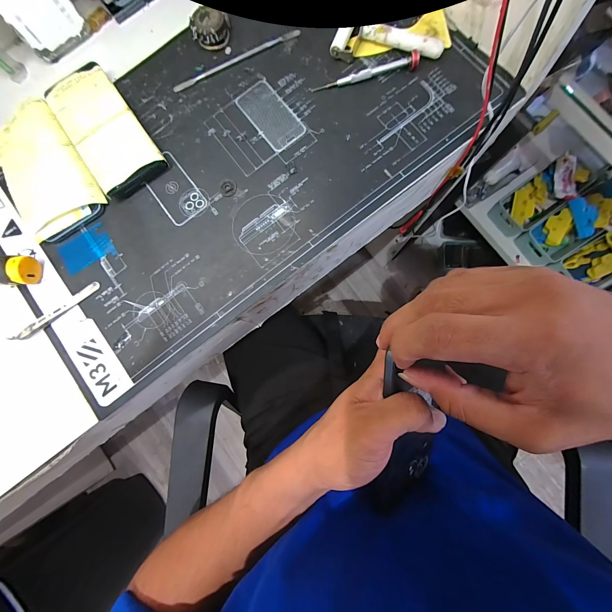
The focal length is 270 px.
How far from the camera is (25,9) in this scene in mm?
310

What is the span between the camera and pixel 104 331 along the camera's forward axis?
1.019ft

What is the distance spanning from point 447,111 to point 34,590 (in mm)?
1231

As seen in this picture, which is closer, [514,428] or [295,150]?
[514,428]

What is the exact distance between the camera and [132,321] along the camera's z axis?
1.015 feet

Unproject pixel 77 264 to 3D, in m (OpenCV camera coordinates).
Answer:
(-0.265, -0.048, 0.318)

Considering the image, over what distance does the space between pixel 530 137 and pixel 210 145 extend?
88.1 centimetres

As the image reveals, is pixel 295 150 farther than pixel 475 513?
Yes

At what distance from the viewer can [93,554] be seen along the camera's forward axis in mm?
767

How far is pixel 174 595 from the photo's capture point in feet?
0.753

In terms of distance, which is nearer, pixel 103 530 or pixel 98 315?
pixel 98 315

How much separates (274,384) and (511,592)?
0.333 m

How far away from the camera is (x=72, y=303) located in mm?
313

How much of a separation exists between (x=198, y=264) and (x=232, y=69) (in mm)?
245

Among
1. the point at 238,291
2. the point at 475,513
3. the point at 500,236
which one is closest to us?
the point at 475,513

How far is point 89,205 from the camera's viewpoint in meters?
0.317

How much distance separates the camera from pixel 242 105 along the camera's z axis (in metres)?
0.329

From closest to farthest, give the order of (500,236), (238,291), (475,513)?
1. (475,513)
2. (238,291)
3. (500,236)

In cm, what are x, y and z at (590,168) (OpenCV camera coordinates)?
(70.6, -34.2, 68.1)

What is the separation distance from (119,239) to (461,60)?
1.461ft

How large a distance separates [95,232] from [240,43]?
0.288 meters

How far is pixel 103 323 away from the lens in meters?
0.310

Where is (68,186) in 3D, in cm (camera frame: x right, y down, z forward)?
(-26.9, -13.5, 31.1)
